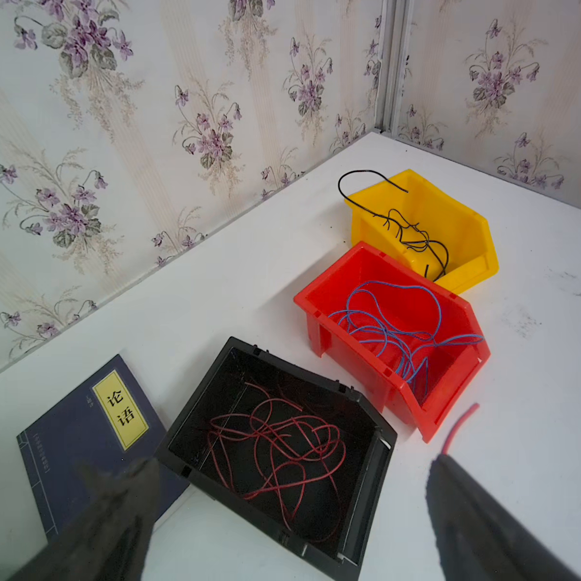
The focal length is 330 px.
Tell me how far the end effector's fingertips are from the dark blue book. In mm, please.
350 millimetres
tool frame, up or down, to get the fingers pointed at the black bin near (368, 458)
down
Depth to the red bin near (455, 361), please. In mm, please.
331 millimetres
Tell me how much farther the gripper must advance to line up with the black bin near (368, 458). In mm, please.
127 millimetres
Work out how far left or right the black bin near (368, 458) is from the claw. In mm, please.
right 65 millimetres
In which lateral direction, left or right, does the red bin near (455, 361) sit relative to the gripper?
right
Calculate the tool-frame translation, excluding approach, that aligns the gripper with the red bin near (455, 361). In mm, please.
right 165 millimetres, down 126 millimetres
